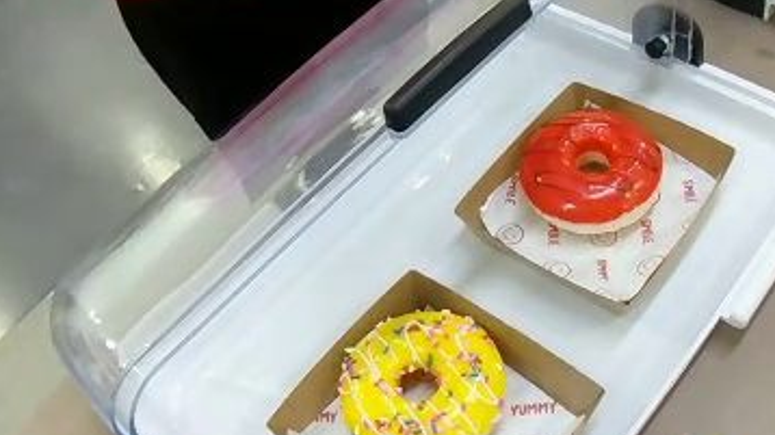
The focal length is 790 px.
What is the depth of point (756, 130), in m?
0.520
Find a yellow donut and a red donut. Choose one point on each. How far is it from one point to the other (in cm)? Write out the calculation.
Yellow donut: pixel (440, 429), depth ≈ 41.2 cm
Red donut: pixel (594, 165), depth ≈ 50.2 cm
Offset across the image ≈ 18.0 cm
Depth offset = 50.2 - 41.2 = 9.0 cm
Distance = sqrt(offset across the image^2 + depth offset^2) = sqrt(18.0^2 + 9.0^2) = 20.1 cm
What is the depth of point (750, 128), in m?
0.522
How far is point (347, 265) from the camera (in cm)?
51.9
